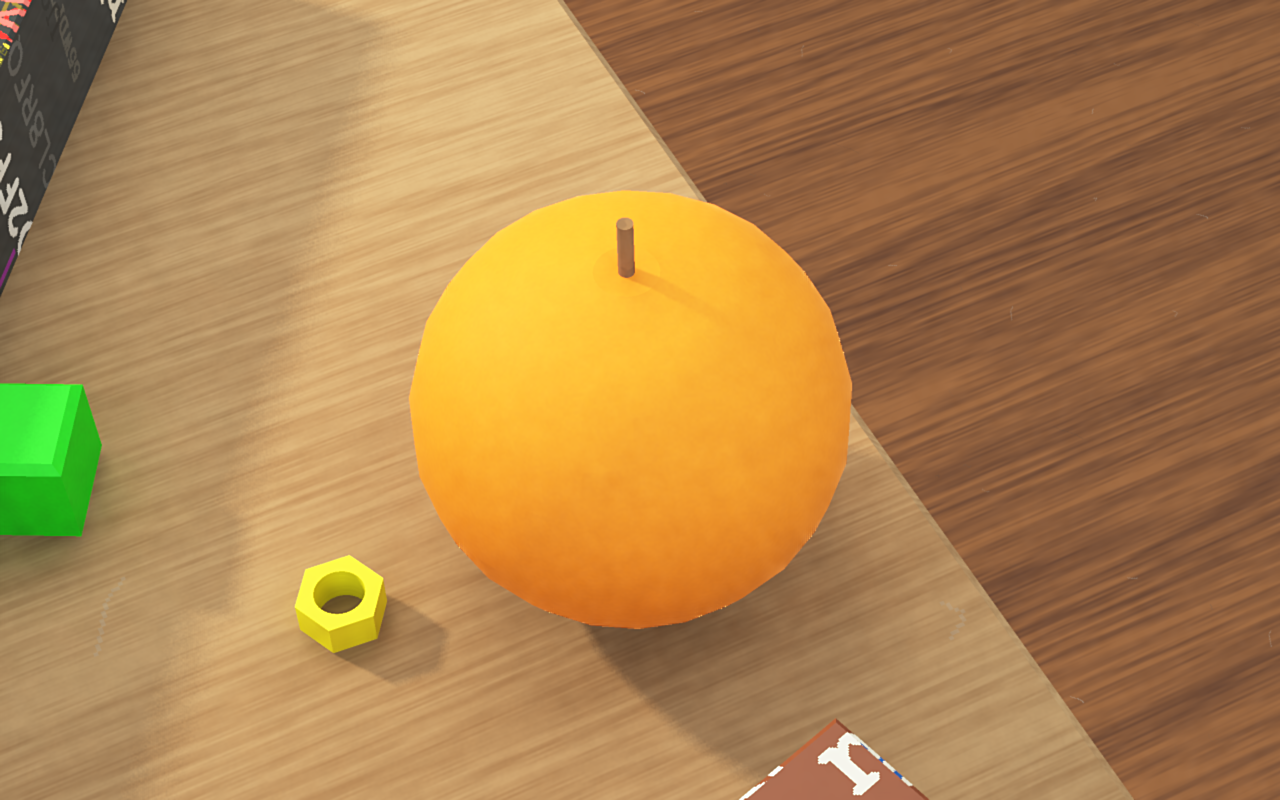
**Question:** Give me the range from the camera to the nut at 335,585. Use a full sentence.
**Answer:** The depth of the nut at 335,585 is 38.3 cm.

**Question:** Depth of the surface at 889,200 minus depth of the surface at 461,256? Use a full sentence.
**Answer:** Along the optical axis, the surface at 889,200 lies beyond the surface at 461,256 by 94.4 cm.

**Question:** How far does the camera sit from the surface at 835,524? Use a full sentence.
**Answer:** From where the picture was taken, the surface at 835,524 is about 39.2 cm away.

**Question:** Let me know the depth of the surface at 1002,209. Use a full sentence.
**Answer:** Along the camera's viewing axis, the surface at 1002,209 is 137.0 cm out.

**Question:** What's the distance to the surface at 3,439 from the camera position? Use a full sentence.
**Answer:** The z-distance from the camera to the surface at 3,439 is 38.2 cm.

